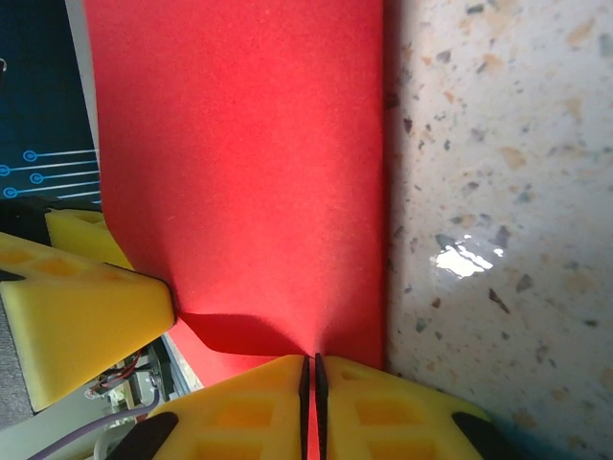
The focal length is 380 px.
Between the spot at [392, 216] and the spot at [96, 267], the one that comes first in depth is the spot at [392, 216].
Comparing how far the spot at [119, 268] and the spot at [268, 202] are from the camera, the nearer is the spot at [268, 202].
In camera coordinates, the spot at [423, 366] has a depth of 74 millimeters.
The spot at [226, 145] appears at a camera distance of 91 millimeters.
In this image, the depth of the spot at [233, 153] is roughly 91 millimeters.
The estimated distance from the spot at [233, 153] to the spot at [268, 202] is 15 millimeters.
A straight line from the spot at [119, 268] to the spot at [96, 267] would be 6 millimeters long.
